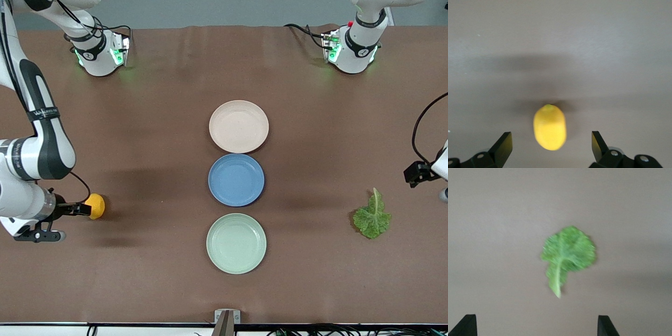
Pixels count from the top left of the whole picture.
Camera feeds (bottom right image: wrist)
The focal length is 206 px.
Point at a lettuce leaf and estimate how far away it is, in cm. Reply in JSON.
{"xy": [569, 253], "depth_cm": 49.6}
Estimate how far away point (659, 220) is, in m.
0.473
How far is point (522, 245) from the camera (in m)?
0.535
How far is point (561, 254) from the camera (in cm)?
50.3
